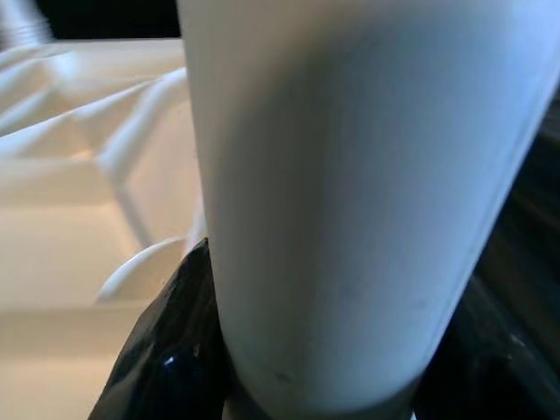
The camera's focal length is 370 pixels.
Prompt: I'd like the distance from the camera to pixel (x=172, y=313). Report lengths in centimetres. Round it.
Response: Approximately 6 cm.

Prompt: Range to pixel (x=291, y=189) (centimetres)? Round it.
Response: 5 cm or so.

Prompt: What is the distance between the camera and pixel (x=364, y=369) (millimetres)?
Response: Its depth is about 53 mm.

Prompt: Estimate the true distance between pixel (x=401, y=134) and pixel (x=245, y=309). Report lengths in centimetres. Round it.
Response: Around 3 cm, point to point.

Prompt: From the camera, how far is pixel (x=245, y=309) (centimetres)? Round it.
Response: It's roughly 5 cm from the lens.

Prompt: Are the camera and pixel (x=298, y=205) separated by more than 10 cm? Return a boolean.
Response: false

